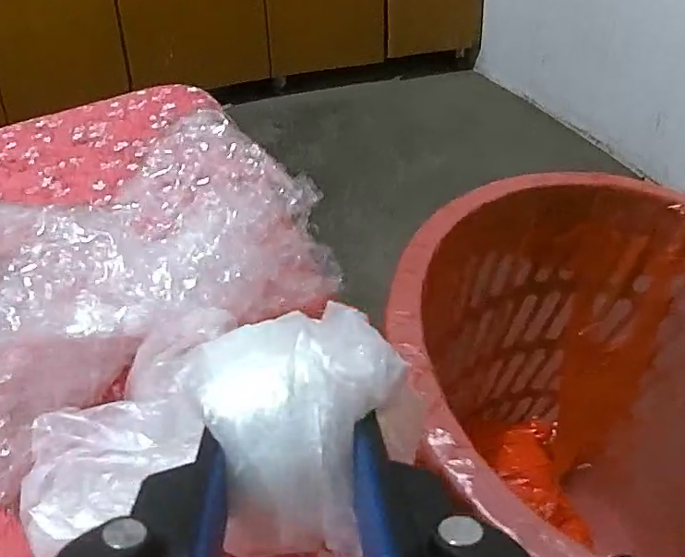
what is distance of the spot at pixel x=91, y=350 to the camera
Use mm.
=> It's roughly 162 millimeters from the lens.
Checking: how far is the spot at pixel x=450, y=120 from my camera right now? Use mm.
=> Somewhere near 1569 millimeters.
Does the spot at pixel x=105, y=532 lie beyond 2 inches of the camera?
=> Yep
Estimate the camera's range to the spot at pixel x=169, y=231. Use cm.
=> About 18.9 centimeters.
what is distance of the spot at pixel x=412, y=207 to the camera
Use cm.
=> I'd estimate 123.0 centimeters.
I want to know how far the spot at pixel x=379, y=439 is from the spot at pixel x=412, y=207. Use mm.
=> That's roughly 1147 millimeters.
